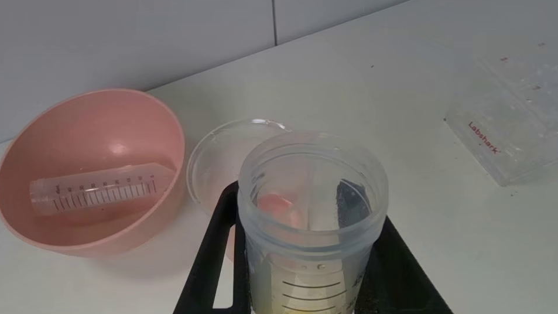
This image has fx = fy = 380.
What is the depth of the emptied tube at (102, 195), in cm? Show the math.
Real size ~ 3.4 cm
Endpoints: (99, 171), (104, 209)
Apparent size = sqrt((104 - 99)**2 + (209 - 171)**2) = 38 px
Distance = focal length * real size / apparent size = 380 * 3.4 / 38 = 34.0 cm
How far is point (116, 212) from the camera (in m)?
0.345
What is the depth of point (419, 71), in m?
0.404
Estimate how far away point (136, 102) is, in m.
0.331
